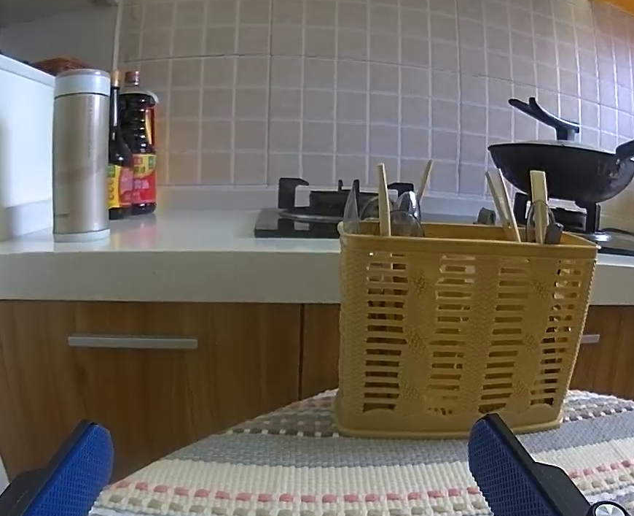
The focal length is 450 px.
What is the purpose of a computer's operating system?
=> An operating system manages the computer's hardware and provides services that allow other programs to run.
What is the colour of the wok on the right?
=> Black
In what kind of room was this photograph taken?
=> The photograph was taken in a kitchen.
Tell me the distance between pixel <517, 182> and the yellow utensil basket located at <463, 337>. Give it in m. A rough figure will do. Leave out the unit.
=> 0.60
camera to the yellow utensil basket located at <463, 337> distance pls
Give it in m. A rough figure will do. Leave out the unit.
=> 0.28
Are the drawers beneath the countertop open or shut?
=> Shut
